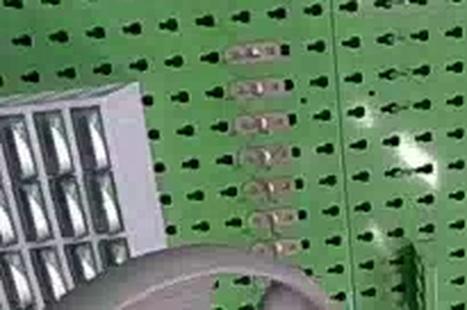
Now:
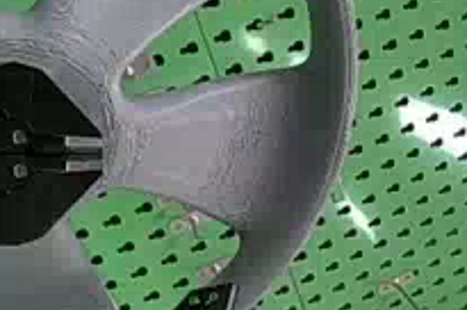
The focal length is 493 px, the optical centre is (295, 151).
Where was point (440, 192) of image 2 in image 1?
out of view
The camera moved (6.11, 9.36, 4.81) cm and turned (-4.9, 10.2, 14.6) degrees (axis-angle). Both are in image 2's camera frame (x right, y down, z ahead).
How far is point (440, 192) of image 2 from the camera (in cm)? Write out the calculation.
Match in image 1: out of view, so can't triangulate
Estimated depth ≈ 90.7 cm
